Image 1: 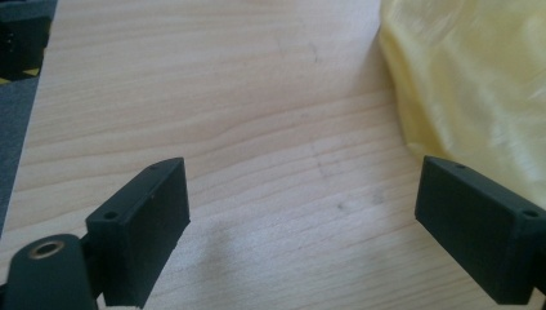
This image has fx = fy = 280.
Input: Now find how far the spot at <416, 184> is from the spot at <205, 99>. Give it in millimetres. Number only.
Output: 120
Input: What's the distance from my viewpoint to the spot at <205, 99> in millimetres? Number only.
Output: 160
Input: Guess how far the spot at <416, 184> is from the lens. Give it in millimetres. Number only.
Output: 133
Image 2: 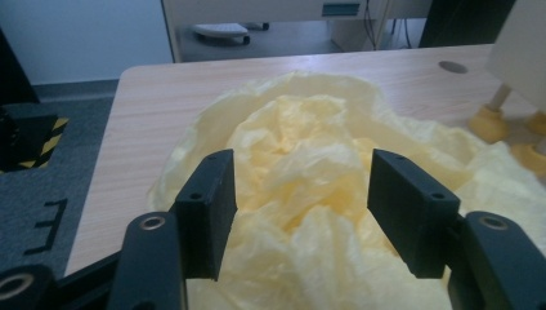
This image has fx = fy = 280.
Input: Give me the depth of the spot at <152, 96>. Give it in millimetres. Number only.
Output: 372
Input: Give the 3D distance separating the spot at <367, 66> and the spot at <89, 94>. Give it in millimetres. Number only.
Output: 1462
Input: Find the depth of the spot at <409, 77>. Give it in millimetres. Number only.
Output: 456
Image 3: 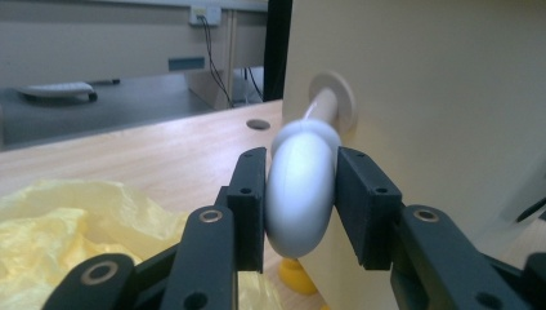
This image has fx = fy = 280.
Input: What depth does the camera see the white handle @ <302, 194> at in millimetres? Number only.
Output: 88
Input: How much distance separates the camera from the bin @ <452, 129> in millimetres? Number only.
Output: 121
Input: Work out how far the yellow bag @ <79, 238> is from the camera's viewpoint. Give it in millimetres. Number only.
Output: 217
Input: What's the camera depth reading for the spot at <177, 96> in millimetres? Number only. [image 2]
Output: 375
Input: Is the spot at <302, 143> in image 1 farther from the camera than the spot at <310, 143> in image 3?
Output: Yes.
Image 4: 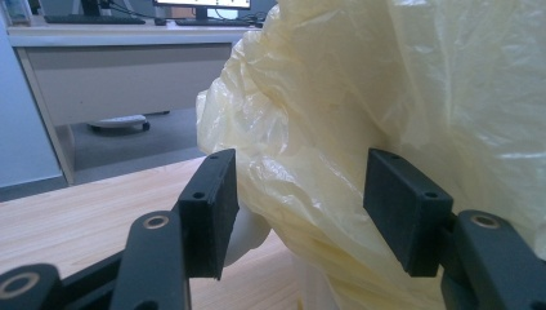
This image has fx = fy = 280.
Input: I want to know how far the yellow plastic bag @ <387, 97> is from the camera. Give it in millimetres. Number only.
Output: 95
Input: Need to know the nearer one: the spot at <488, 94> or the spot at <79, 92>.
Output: spot at <488, 94>
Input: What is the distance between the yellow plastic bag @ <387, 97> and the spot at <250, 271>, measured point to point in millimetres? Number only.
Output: 304
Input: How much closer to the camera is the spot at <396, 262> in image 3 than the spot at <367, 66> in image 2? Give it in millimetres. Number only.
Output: 402
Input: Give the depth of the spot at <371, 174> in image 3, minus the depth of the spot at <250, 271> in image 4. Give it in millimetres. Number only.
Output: -260
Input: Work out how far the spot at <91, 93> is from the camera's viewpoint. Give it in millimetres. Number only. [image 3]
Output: 1779
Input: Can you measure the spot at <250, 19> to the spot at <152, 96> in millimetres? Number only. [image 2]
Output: 1218
